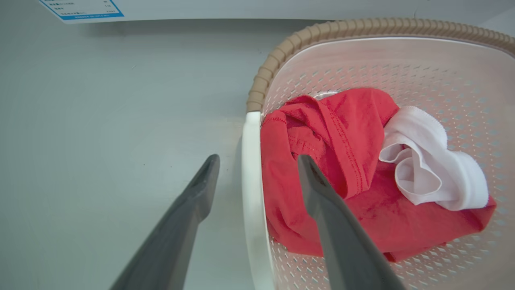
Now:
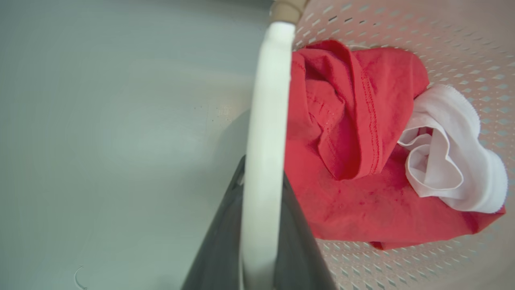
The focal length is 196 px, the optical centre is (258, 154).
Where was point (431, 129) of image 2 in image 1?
[405, 145]
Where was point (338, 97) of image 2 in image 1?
[316, 135]
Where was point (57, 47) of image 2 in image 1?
[104, 134]
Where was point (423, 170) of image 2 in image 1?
[412, 180]
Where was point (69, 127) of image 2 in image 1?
[115, 193]
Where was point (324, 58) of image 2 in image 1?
[299, 110]
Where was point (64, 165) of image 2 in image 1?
[111, 224]
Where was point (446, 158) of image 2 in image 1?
[421, 166]
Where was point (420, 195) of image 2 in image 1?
[415, 203]
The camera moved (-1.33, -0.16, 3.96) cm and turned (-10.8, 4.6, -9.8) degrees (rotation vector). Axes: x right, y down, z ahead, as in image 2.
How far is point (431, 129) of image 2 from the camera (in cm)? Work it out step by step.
Same point in image 1: (405, 145)
Lens distortion: too large to triangulate
Estimated depth: about 15.7 cm
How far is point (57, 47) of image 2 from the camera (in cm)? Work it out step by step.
Same point in image 1: (104, 134)
Lens distortion: too large to triangulate
Estimated depth: about 15.8 cm
